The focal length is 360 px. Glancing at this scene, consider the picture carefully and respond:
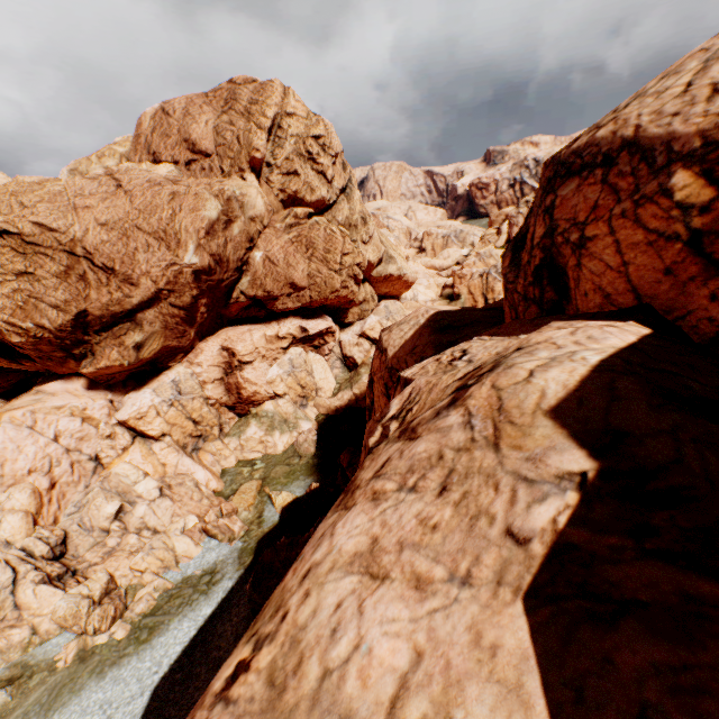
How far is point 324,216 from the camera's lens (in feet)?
136

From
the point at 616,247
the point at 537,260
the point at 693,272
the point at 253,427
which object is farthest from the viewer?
the point at 253,427

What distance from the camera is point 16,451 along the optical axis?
2328 centimetres

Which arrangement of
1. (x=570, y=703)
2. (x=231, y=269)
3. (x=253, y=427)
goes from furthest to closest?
(x=253, y=427) > (x=231, y=269) > (x=570, y=703)

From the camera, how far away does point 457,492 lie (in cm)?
571

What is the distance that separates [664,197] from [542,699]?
31.6 ft

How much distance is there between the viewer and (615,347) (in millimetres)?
6820

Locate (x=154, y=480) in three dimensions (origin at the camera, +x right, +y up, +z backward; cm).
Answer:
(-1500, -883, -2630)

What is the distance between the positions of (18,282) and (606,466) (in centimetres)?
3343

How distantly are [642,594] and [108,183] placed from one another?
36.7 meters

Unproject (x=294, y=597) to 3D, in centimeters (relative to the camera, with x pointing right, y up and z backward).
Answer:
(-102, -377, -570)

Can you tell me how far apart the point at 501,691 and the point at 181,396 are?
33103mm

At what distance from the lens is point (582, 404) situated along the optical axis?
223 inches

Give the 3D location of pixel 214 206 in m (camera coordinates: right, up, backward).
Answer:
(-12.01, 12.66, -29.69)

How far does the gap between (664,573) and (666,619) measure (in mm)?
422

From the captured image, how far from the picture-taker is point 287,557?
19.2 metres

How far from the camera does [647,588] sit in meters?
3.61

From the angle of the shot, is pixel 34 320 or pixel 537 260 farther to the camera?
pixel 34 320

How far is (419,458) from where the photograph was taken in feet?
22.3

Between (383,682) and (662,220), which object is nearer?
(383,682)

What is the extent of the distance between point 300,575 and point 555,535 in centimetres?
403

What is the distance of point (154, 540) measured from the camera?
24.1 metres

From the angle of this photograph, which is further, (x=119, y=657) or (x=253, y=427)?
(x=253, y=427)
